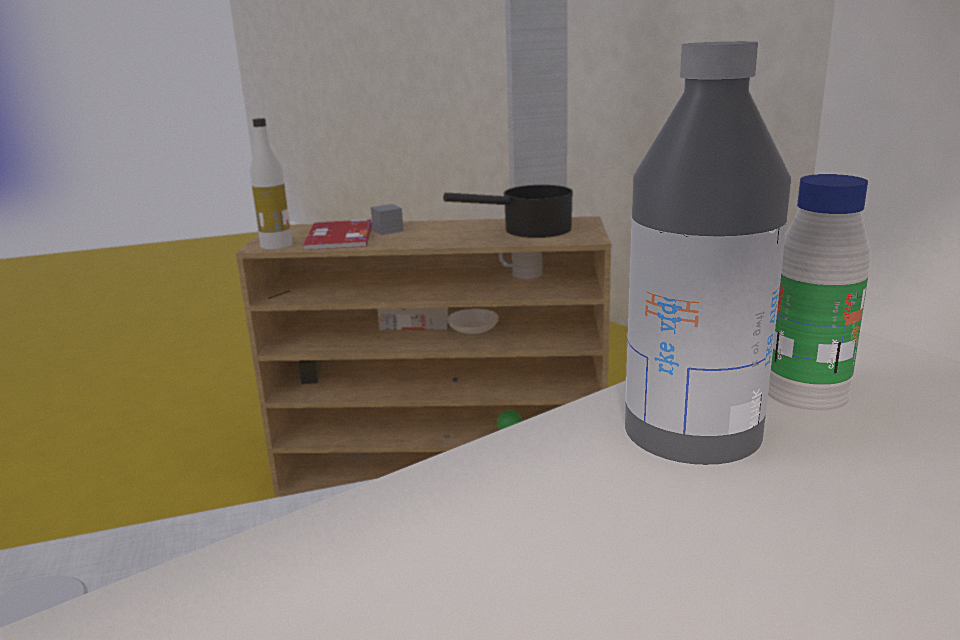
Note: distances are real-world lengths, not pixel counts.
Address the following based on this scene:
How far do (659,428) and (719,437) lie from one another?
0.03m

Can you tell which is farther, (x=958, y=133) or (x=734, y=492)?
(x=958, y=133)

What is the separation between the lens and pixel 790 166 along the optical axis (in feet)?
7.95

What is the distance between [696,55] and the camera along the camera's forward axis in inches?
12.17

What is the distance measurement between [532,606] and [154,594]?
0.457 feet

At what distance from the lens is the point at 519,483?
1.127 ft

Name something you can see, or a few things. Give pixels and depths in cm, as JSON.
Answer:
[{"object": "bottle", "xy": [706, 267], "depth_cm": 31.8}]

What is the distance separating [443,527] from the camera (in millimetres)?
316

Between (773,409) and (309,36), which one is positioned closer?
(773,409)

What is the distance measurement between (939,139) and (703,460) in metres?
0.23

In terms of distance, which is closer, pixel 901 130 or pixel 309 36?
pixel 901 130

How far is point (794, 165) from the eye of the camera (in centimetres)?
241.1

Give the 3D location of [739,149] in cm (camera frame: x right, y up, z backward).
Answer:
(10.4, 6.8, -30.8)

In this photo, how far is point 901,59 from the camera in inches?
16.84

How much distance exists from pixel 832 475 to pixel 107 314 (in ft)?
11.92

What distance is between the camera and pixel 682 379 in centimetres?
33.9

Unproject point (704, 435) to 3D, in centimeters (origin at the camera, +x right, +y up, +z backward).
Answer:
(10.1, -5.2, -34.6)

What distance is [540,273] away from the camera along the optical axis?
2008 mm
